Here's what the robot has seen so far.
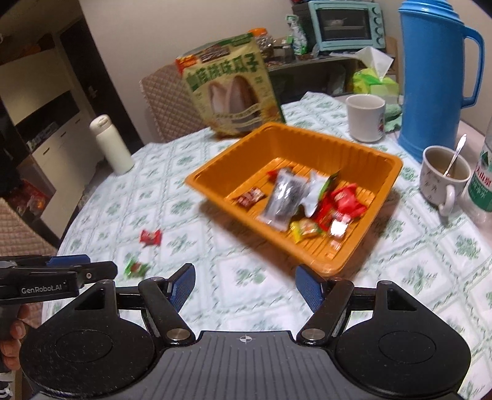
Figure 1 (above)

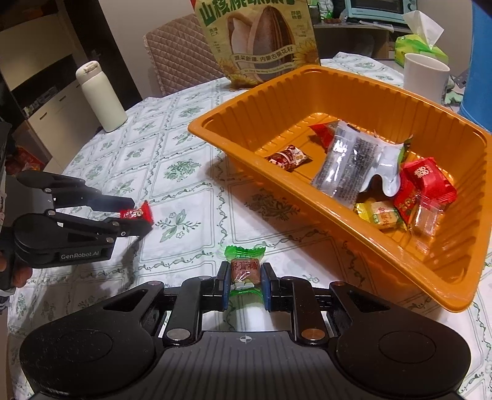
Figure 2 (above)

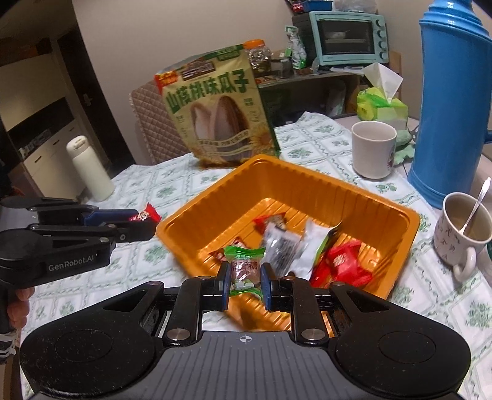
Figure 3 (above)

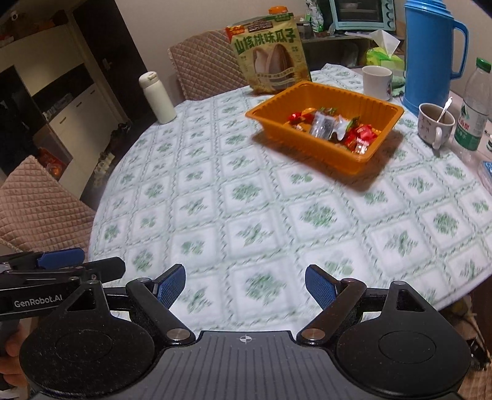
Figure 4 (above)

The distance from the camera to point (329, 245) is 0.302 m.
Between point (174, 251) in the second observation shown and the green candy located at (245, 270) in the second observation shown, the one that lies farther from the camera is point (174, 251) in the second observation shown.
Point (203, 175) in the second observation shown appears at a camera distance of 0.266 m.
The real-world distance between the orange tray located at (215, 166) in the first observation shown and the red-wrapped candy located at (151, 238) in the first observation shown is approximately 0.164 m.
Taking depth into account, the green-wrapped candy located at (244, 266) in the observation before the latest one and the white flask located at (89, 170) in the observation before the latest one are 0.564 m apart.
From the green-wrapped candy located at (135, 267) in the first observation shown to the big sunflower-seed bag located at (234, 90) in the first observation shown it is 0.405 m.
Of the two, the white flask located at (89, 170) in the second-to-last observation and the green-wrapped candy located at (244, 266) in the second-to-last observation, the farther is the white flask.
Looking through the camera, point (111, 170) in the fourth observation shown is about 2.205 m away.
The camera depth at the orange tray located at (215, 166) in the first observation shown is 0.382 m.
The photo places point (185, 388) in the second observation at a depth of 0.038 m.
